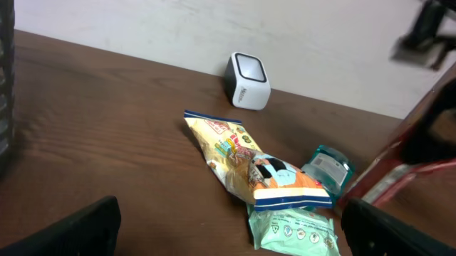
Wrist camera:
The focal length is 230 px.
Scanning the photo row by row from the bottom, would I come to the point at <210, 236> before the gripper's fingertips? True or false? True
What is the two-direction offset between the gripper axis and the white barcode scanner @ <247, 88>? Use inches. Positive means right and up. [1.5, -2.7]
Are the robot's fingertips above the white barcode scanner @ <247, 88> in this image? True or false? False
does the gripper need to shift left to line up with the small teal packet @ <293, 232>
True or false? False
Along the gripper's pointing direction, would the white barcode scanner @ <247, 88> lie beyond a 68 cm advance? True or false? False
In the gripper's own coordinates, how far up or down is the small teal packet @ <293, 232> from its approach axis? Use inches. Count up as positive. -5.9
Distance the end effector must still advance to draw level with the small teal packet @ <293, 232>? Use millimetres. 112
